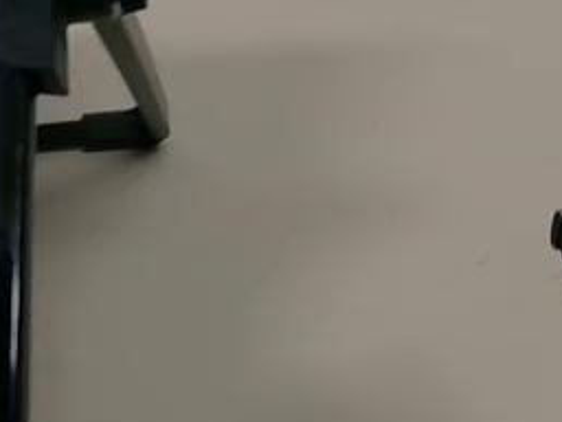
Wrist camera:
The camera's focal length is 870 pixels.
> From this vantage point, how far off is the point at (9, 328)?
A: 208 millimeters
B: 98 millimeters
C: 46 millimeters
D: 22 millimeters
B: 98 millimeters
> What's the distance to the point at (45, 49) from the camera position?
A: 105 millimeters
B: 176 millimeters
A: 105 millimeters
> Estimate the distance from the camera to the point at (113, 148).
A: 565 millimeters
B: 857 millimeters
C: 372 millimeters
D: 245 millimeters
D: 245 millimeters
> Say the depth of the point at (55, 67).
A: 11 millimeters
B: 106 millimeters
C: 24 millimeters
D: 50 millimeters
B: 106 millimeters
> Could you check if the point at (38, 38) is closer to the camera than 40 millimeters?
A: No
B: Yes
A: No
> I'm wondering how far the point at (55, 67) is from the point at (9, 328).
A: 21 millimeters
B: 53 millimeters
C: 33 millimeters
C: 33 millimeters
